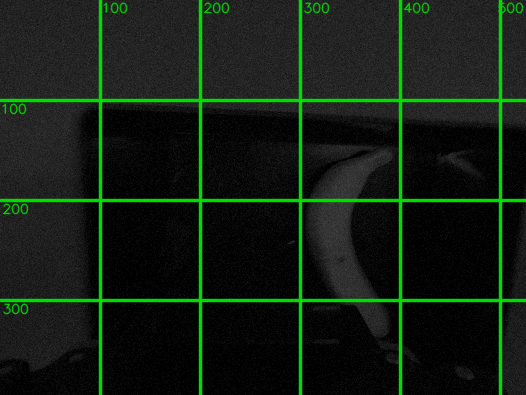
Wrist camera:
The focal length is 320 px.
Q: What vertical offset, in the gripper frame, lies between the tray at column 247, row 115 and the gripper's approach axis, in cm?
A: 11.4 centimetres up
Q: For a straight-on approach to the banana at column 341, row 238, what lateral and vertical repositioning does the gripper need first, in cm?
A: 8.0 centimetres right; 1.6 centimetres up
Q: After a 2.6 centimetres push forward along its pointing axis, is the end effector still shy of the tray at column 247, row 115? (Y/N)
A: Y
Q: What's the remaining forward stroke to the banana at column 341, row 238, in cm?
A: 12.9 centimetres
